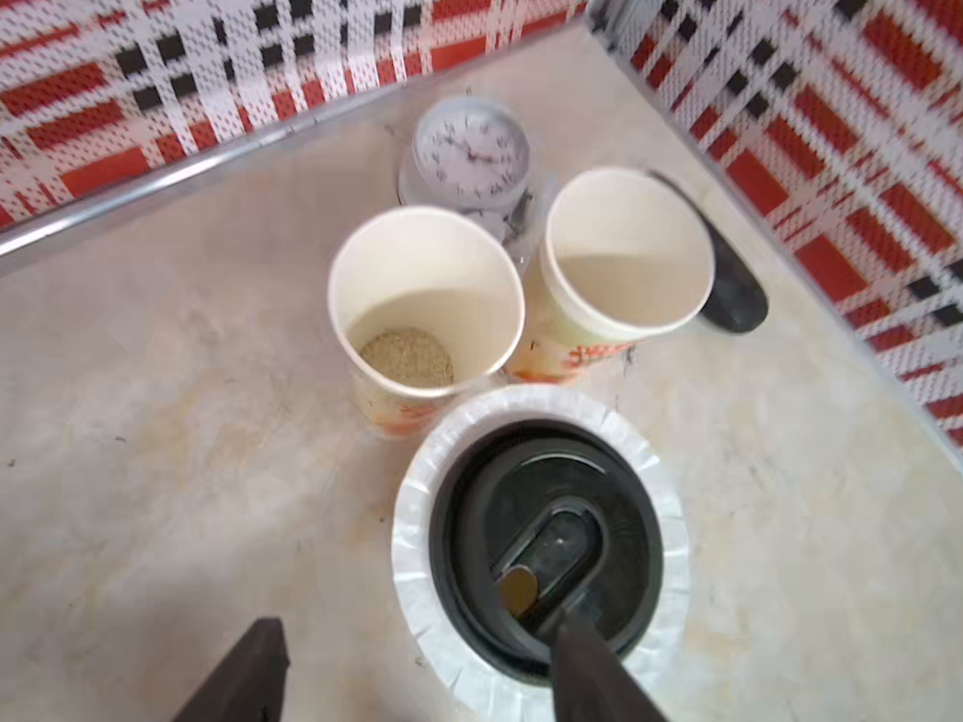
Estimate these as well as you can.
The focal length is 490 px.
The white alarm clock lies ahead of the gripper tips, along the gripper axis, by 37.3cm.
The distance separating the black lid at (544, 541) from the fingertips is 9.9cm.
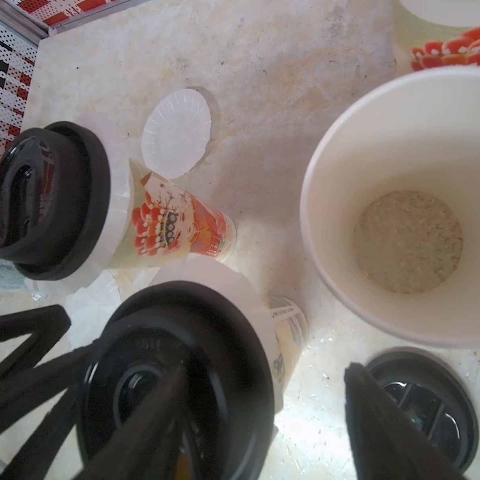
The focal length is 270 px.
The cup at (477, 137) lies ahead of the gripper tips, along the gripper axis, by 5.2cm.
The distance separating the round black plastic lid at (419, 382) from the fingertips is 17.7cm.
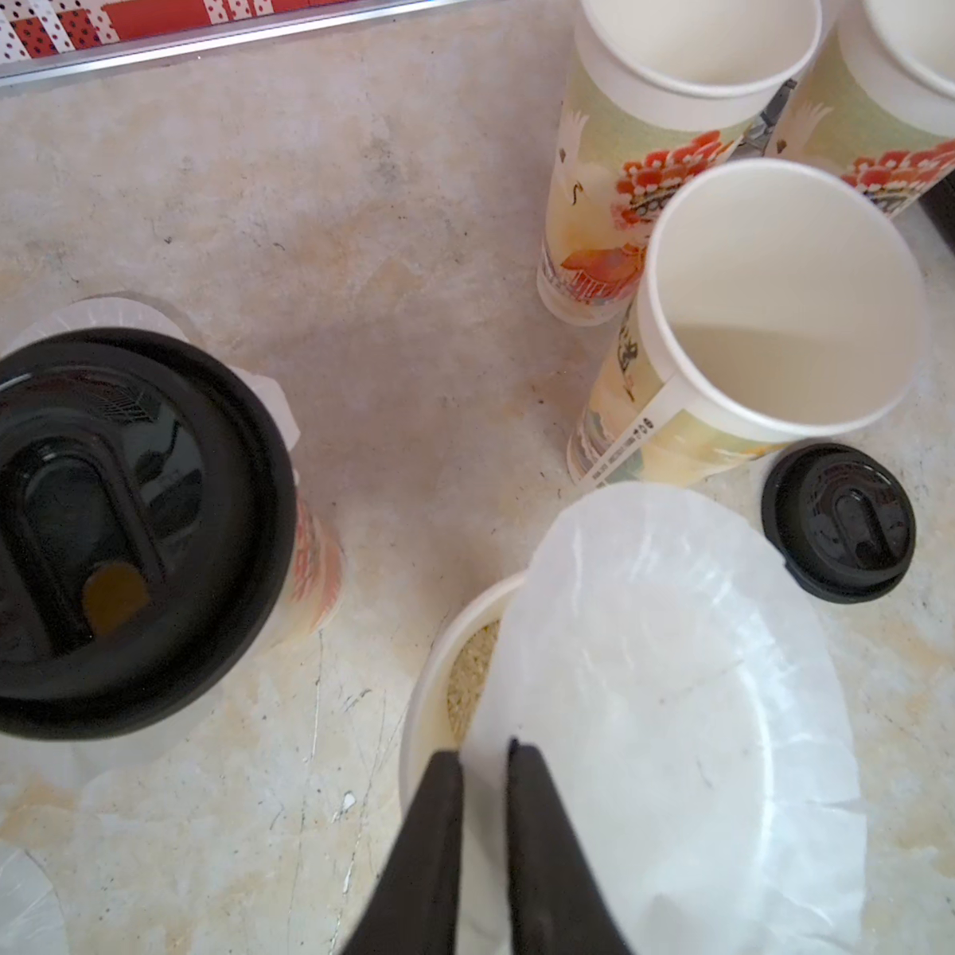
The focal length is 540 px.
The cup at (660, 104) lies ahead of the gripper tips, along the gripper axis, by 15.9cm.
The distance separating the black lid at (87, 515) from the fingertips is 9.5cm.
